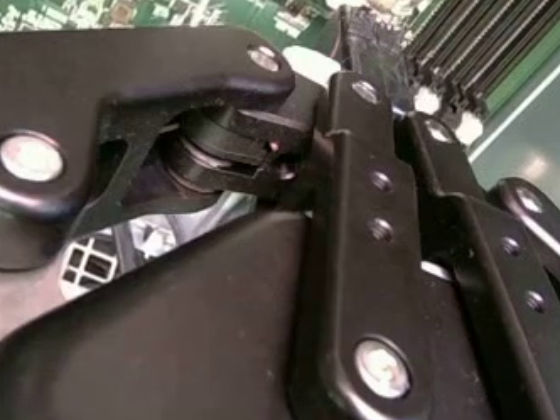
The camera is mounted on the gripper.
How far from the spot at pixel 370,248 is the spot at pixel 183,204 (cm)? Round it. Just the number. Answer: 4
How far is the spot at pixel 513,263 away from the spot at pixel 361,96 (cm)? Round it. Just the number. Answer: 5
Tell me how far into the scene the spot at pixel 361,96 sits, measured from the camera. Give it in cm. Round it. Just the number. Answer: 13
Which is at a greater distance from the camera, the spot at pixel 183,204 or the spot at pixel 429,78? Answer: spot at pixel 429,78
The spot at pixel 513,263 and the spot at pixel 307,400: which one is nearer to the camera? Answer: spot at pixel 307,400
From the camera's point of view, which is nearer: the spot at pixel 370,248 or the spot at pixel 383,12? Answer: spot at pixel 370,248
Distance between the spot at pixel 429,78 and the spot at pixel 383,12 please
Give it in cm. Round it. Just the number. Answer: 3
